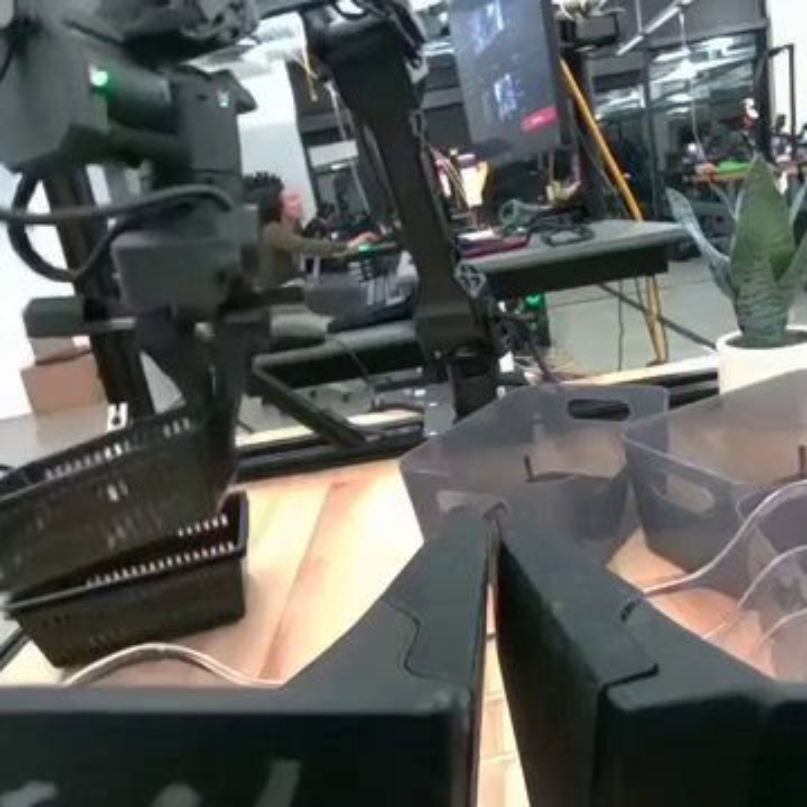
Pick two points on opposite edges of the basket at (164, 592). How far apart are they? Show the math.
Actual span ≈ 14.7 cm
Edges: (40, 648), (245, 552)
Span in pixels = sqrt((245 - 40)^2 + (648 - 552)^2) = 226 px
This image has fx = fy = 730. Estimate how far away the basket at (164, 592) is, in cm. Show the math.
Depth = focal length * actual span / span in pixels = 730 * 14.7 / 226 = 47.5 cm
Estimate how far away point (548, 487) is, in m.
0.48
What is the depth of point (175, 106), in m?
0.37
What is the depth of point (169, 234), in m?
0.34
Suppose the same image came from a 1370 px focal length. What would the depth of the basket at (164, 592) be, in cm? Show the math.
Depth = focal length * actual span / span in pixels = 1370 * 14.7 / 226 = 89.1 cm
